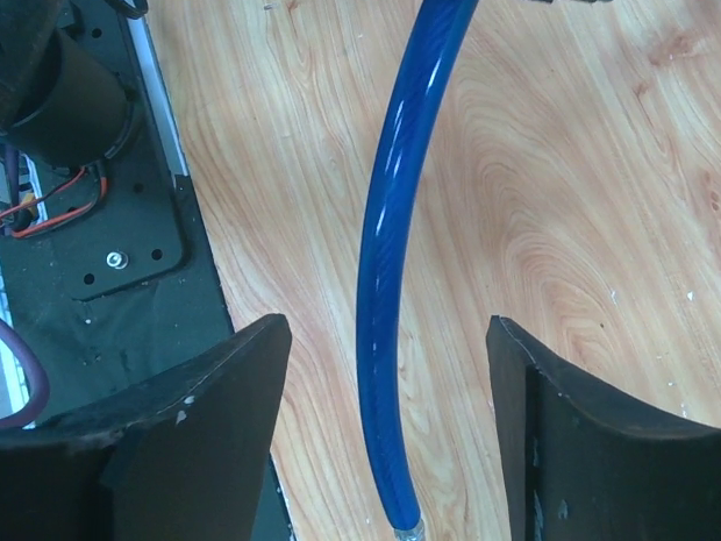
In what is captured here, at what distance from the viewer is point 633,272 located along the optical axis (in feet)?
0.828

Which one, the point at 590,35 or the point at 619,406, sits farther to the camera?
the point at 590,35

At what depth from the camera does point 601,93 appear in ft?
0.876

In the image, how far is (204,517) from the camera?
91mm

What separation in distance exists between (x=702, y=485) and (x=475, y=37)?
286 mm

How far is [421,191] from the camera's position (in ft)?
0.900

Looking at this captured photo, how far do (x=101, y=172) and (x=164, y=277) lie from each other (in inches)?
2.67

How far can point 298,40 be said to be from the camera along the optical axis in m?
0.297

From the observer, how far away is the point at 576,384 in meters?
0.089

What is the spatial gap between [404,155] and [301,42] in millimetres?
215

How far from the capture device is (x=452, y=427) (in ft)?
0.839

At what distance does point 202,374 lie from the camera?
99 millimetres

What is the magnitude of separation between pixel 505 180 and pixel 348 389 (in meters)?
0.141

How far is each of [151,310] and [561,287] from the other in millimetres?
224

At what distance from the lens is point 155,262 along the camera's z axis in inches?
11.10

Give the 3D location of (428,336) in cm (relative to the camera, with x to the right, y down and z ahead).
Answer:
(3.7, 3.5, 26.4)

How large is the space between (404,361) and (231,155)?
0.500 feet

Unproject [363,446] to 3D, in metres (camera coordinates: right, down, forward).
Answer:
(0.002, 0.091, 0.261)

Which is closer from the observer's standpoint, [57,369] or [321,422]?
[321,422]

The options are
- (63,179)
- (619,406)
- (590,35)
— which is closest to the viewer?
(619,406)

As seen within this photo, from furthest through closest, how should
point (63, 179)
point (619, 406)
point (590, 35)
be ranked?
1. point (63, 179)
2. point (590, 35)
3. point (619, 406)

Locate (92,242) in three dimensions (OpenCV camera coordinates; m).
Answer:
(-0.148, -0.016, 0.288)

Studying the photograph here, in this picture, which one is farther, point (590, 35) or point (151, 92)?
point (151, 92)
